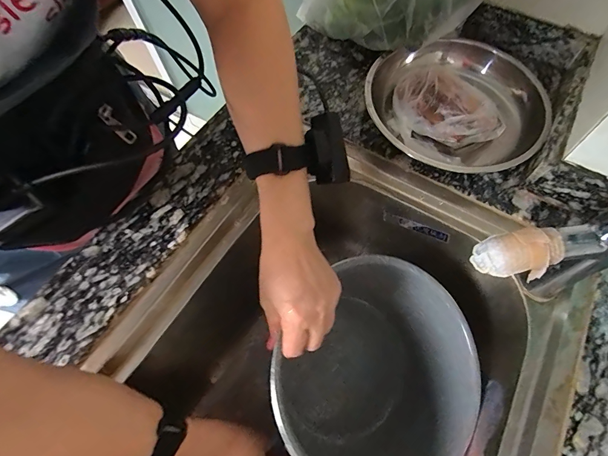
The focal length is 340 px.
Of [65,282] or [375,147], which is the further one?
[375,147]

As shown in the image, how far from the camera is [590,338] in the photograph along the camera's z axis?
0.317m

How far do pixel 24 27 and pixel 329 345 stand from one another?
0.442 m

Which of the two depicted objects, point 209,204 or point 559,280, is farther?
point 209,204

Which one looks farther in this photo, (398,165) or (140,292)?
(398,165)

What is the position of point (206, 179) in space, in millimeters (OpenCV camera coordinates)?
(-113, -58, 422)

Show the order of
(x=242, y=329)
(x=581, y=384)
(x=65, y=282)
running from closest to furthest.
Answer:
1. (x=581, y=384)
2. (x=65, y=282)
3. (x=242, y=329)

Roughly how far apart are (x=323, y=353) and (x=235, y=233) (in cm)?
21.8

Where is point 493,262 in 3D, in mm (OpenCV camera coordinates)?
(152, 28, 257)

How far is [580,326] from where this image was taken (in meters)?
0.324

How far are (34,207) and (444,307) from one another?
0.417m

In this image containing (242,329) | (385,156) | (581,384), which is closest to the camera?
(581,384)

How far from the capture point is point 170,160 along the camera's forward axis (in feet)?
1.418

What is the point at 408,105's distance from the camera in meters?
0.416

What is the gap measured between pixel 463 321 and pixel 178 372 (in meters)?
0.389

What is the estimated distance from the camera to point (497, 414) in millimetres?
326

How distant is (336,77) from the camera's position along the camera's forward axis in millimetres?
496

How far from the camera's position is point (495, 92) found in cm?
44.7

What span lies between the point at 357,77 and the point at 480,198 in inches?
9.68

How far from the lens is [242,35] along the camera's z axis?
280 millimetres

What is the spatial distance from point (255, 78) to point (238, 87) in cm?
1.7

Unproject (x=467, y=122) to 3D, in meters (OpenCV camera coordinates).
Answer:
(0.196, -0.126, 0.385)

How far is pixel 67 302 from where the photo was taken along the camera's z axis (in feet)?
1.198
